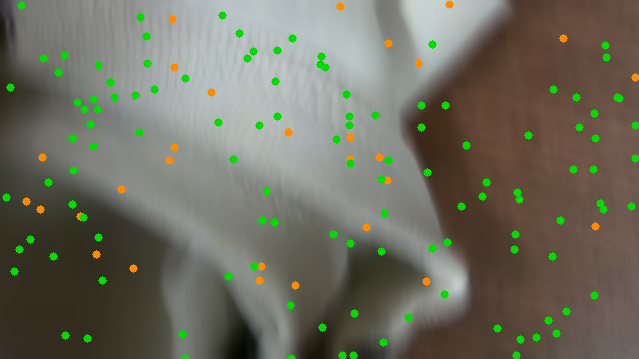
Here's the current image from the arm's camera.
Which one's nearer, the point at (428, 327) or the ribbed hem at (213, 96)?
the ribbed hem at (213, 96)
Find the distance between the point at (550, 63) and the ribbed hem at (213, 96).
around 4.8 centimetres
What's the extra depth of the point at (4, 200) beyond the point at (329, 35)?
around 2.1 centimetres
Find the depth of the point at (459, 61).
around 8.9 centimetres
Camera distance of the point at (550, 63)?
around 8.7 centimetres
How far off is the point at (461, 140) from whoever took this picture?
around 9.3 centimetres
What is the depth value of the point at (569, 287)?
around 9.9 centimetres
